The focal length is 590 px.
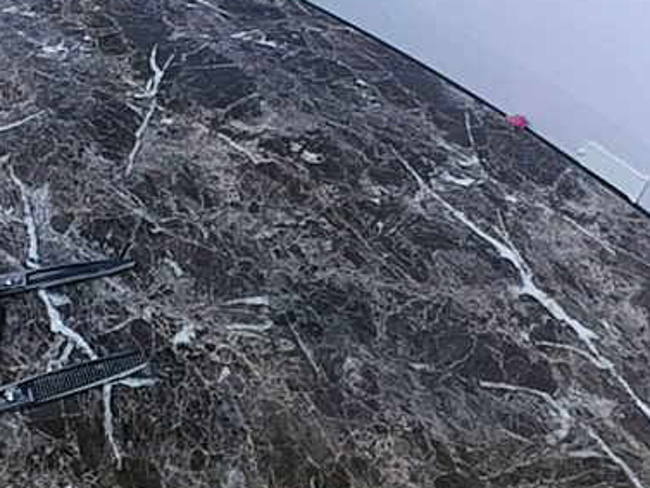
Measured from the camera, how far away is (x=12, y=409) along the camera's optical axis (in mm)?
255

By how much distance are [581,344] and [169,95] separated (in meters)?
0.343

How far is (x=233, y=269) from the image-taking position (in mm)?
334

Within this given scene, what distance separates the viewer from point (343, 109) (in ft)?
1.479

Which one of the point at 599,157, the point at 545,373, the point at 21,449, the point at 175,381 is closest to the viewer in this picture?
the point at 21,449

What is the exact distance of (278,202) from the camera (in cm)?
37.5

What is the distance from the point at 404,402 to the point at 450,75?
0.351 meters

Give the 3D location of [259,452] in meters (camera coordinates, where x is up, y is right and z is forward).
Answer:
(-0.098, -0.030, 0.264)

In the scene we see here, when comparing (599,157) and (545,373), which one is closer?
(545,373)

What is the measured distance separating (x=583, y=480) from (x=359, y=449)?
0.121 m

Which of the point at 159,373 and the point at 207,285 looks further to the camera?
the point at 207,285

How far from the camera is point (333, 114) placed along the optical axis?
1.460 feet

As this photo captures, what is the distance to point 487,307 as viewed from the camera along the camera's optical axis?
1.115 feet

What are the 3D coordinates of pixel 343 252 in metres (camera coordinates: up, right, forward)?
(-0.005, 0.011, 0.354)

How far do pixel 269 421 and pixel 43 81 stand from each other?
340 millimetres

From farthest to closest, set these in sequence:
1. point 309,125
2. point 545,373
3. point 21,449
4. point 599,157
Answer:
point 599,157 → point 309,125 → point 545,373 → point 21,449

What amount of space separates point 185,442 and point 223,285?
95 mm

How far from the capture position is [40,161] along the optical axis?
0.374 m

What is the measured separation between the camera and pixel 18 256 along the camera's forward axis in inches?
12.55

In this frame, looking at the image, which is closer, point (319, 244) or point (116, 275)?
point (116, 275)

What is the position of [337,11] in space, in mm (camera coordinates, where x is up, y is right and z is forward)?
(246, 15, 594)

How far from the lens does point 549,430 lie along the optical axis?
0.953 ft

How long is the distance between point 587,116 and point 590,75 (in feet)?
0.120
